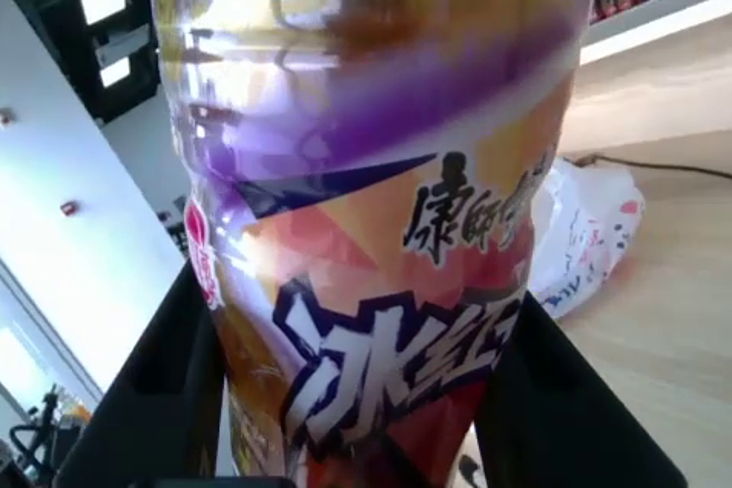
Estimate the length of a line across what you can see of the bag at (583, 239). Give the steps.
True span: about 12.6 cm
Edges: (575, 305), (592, 170)
Apparent span = sqrt((592 - 575)^2 + (305 - 170)^2) = 136 px
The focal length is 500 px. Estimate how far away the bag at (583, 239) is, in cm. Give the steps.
Distance = focal length * true span / apparent span = 500 * 12.6 / 136 = 46.3 cm
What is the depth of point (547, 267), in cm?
43.2
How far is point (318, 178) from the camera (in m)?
0.062
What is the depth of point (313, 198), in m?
0.064
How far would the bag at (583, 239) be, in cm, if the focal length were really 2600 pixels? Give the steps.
Distance = focal length * true span / apparent span = 2600 * 12.6 / 136 = 240.9 cm
